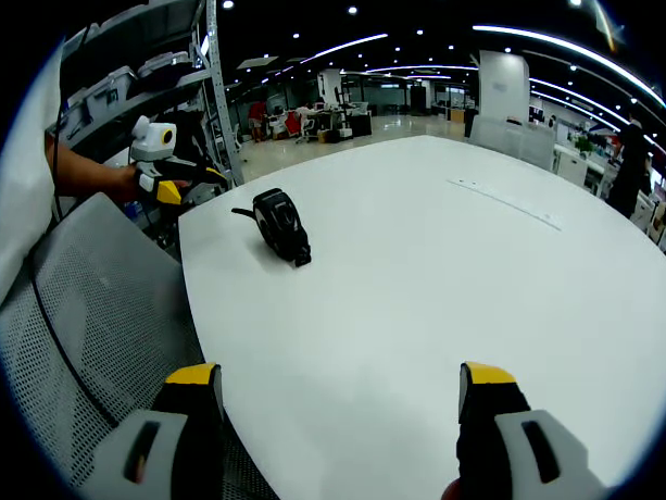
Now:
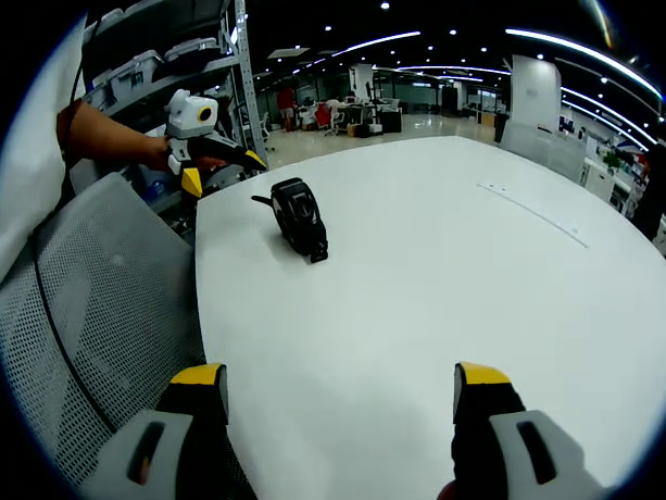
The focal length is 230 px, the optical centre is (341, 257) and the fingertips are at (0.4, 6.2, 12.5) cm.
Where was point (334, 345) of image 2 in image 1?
[325, 341]
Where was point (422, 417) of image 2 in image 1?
[420, 416]
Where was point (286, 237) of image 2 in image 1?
[270, 245]
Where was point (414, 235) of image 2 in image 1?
[391, 234]
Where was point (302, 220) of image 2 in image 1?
[285, 227]
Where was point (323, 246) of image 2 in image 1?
[306, 250]
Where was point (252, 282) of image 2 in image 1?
[241, 289]
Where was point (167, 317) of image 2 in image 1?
[163, 332]
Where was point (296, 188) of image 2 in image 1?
[277, 198]
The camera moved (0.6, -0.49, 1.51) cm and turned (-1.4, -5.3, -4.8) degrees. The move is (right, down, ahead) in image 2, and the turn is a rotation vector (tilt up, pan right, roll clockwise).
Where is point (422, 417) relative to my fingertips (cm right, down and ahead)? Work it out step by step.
Same point in image 1: (420, 416)
Lens distortion: too large to triangulate
Estimated depth: about 13.4 cm
Right of the camera: about 6.0 cm
Down from the camera: about 12.0 cm
From the fingertips = (right, down, depth) - fingertips = (6.0, 12.0, 13.4) - (0.4, 6.2, 12.5) = (5.6, 5.8, 0.9) cm
If I closed now, would that point be between the fingertips? no
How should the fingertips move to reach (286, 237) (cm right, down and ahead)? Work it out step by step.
Same point in image 1: (270, 245)
Lens distortion: small
Without the rotation = (270, 245) rotated by (1.4, 5.3, 4.8) degrees = (294, 235)
Shift in x = 294 - 286 = 8 px, too small to triangulate
Estimated depth: about 30.6 cm
Right of the camera: about -7.6 cm
Down from the camera: about -2.8 cm
From the fingertips = (right, down, depth) - fingertips = (-7.6, -2.8, 30.6) - (0.4, 6.2, 12.5) = (-8.0, -9.0, 18.1) cm
If I closed now, would that point be between the fingertips? no
